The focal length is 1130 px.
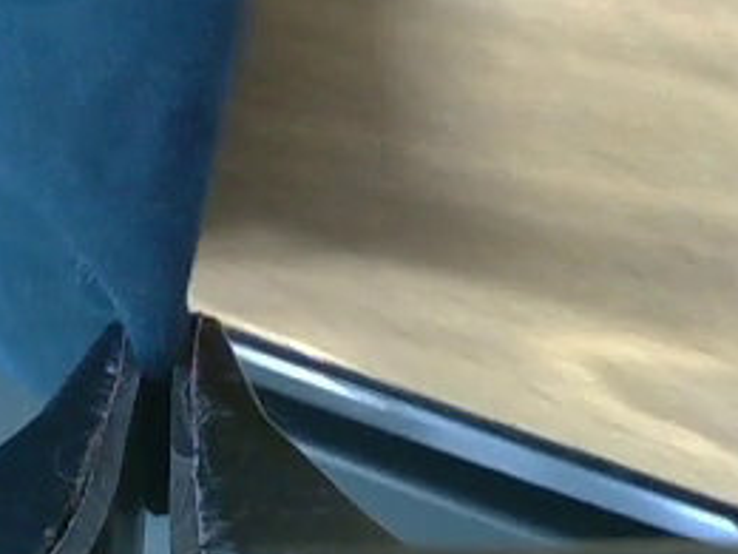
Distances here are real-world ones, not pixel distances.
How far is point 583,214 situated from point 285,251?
0.159ft

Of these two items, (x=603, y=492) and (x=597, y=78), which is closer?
(x=597, y=78)

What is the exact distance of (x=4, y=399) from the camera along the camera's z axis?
0.745 ft

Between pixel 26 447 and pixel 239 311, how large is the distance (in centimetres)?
9.8

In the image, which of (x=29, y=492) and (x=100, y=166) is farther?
(x=100, y=166)

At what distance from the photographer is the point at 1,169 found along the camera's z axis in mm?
169

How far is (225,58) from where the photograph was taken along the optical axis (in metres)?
0.156

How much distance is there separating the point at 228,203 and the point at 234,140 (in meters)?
0.012

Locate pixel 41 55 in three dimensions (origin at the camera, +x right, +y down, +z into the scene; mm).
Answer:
(-47, -32, 156)

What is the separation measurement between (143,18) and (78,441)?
7.4 cm

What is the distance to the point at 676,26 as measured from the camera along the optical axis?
0.461ft

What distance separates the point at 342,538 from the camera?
0.261ft

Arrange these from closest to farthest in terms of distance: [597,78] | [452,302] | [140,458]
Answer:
[140,458] < [597,78] < [452,302]

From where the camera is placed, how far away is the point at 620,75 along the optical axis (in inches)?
5.75

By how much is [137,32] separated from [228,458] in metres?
0.078

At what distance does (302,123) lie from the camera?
167 mm

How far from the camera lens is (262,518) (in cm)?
8.3

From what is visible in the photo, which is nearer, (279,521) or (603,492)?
(279,521)

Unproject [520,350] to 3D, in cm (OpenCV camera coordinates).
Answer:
(2.3, 1.1, 17.8)

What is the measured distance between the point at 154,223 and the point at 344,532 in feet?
0.268

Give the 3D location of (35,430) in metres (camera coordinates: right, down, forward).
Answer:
(-0.031, 0.014, 0.101)

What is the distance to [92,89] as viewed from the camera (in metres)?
0.156

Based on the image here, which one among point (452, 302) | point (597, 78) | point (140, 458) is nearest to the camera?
point (140, 458)
